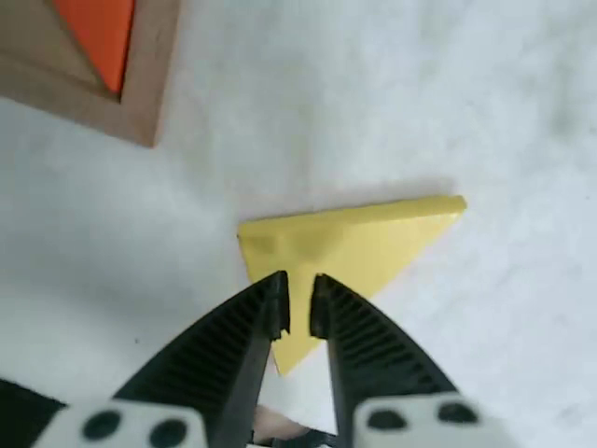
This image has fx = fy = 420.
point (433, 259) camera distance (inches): 5.3
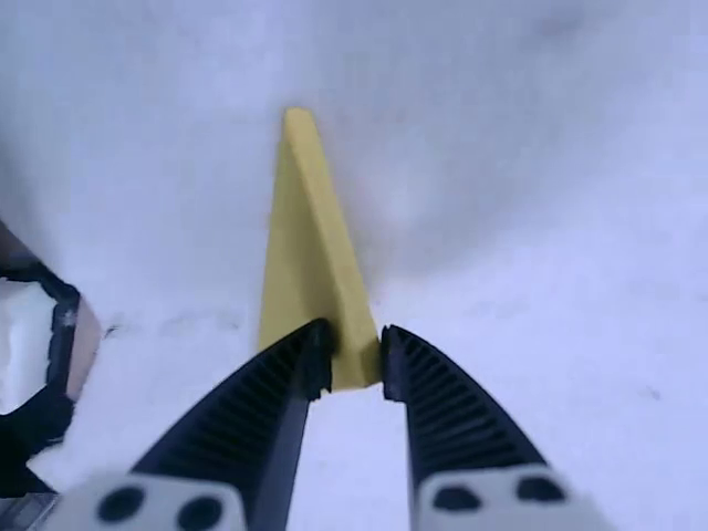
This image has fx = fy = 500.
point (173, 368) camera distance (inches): 7.1
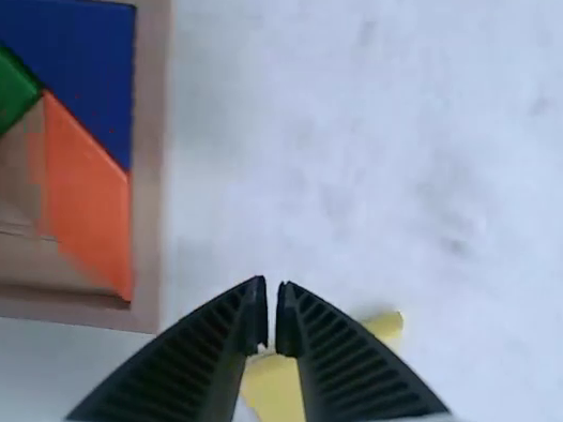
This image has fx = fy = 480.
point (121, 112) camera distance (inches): 5.5
